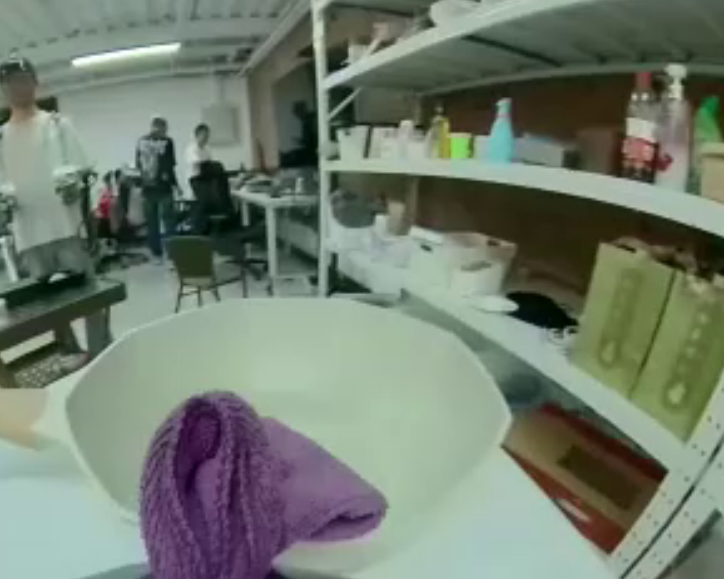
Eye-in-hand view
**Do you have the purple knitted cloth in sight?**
yes

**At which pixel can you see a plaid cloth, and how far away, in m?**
I don't see the plaid cloth anywhere in the frame.

